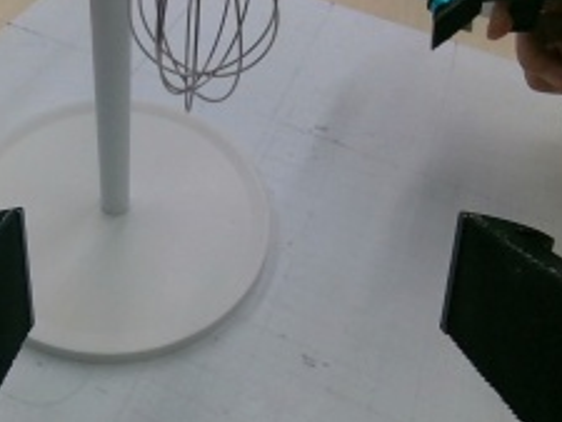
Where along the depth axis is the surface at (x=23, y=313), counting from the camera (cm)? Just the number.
8.9
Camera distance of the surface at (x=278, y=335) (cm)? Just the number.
33.2
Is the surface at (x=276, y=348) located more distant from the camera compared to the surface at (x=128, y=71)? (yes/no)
Yes.
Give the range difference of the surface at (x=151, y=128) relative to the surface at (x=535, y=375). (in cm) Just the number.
31.1
